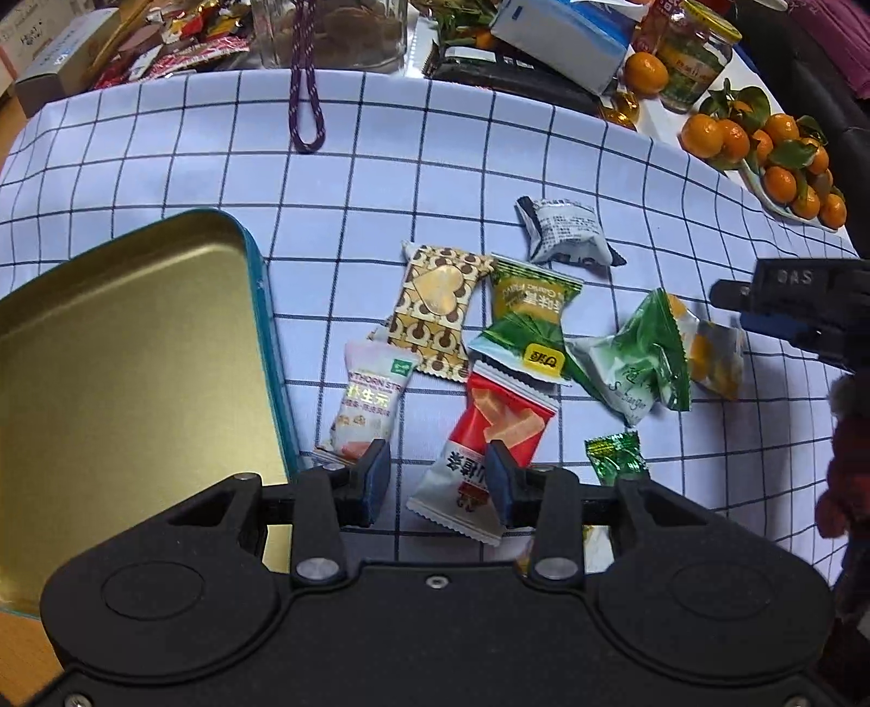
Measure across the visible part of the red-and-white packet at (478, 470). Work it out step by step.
Physical size ≈ 7.9 cm
Opposite edges: (450, 528), (521, 382)
Apparent size = √((521 - 450)² + (528 - 382)²) = 162 px
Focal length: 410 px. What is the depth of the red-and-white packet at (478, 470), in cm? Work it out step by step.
Depth = focal length · physical size / apparent size = 410 · 7.9 / 162 = 20.0 cm
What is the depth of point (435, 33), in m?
0.276
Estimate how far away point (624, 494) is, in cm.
8.4
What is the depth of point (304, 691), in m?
0.035
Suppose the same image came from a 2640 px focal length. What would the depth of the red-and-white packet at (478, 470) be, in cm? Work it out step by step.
Depth = focal length · physical size / apparent size = 2640 · 7.9 / 162 = 128.7 cm
